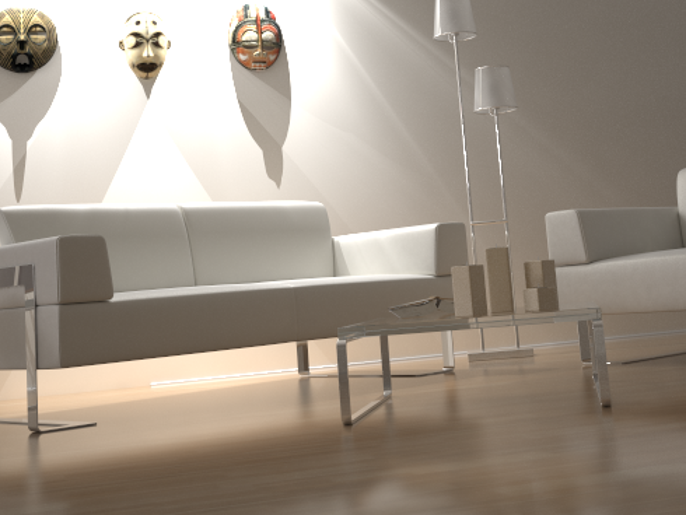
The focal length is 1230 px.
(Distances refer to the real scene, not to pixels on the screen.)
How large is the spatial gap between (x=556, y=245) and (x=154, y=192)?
2.03 meters

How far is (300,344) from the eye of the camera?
5.46 metres

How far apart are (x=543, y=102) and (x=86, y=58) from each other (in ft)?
7.59

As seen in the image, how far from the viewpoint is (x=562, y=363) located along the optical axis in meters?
4.90

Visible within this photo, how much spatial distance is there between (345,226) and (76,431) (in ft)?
7.91

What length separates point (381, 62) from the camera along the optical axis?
6.06 m

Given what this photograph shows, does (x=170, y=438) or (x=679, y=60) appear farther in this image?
(x=679, y=60)

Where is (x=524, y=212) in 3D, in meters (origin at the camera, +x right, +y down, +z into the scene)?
(0.92, -0.23, 6.22)

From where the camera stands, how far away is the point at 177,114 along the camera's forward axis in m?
5.79

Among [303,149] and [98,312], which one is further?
[303,149]

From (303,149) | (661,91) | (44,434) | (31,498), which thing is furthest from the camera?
(661,91)

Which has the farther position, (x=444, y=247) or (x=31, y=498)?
(x=444, y=247)

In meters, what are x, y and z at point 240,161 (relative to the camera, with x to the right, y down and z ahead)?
(-0.49, -0.46, 5.86)

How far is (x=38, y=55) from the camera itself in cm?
559

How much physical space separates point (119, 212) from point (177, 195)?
111cm

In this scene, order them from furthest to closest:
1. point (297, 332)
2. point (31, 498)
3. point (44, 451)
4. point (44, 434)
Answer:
point (297, 332) > point (44, 434) > point (44, 451) > point (31, 498)

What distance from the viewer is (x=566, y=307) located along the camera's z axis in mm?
3522

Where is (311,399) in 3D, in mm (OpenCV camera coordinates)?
(-101, 463, 4215)

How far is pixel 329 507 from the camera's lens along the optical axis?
209 centimetres

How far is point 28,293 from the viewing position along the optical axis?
12.8 ft

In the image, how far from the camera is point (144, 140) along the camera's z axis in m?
5.75

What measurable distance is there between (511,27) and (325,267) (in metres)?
1.87

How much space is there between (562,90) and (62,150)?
8.32 ft
